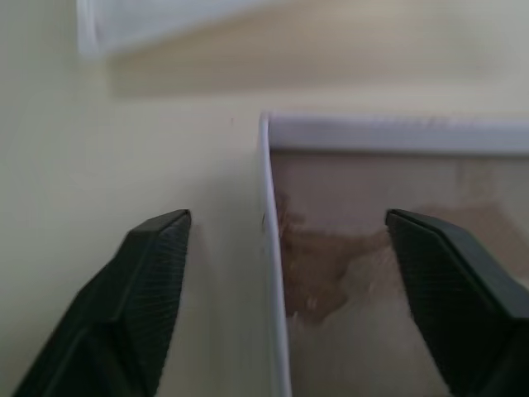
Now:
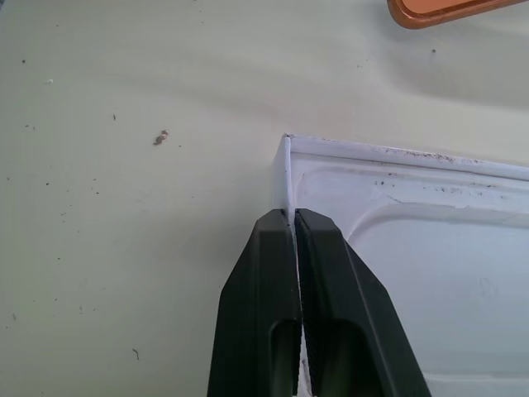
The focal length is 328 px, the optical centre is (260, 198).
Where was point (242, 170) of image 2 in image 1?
[65, 54]
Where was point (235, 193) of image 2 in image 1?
[62, 74]
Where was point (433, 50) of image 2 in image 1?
out of view
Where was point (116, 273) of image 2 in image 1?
out of view
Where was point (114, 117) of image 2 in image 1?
out of view
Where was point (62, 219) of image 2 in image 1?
out of view
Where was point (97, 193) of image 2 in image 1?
out of view
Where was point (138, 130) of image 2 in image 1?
out of view
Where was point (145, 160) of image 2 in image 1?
out of view
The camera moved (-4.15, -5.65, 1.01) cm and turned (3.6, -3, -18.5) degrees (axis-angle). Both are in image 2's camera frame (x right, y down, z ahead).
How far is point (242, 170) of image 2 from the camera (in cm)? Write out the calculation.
Same point in image 1: (65, 54)
Lens distortion: small
Without the rotation = (65, 54) rotated by (-3.6, 3, 18.5) degrees = (141, 33)
Parallax in y = 33 − 170 = -137 px
Pixels from centre = 33 − 198 = -165 px
Depth = (focal length × move down − pixels from centre × move ahead) ÷ parallax = (328 × (-5.65) − (-165) × 1.01) ÷ (-137) = (-1853.2 − (-166.65)) ÷ (-137) = -1686.55 ÷ (-137) = 12.3 cm
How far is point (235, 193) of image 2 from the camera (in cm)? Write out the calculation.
Same point in image 1: (62, 74)
Lens distortion: small
Without the rotation = (62, 74) rotated by (-3.6, 3, 18.5) degrees = (132, 49)
Parallax in y = 49 − 193 = -144 px
Pixels from centre = 49 − 198 = -149 px
Depth = (focal length × move down − pixels from centre × move ahead) ÷ parallax = (328 × (-5.65) − (-149) × 1.01) ÷ (-144) = (-1853.2 − (-150.49)) ÷ (-144) = -1702.71 ÷ (-144) = 11.8 cm
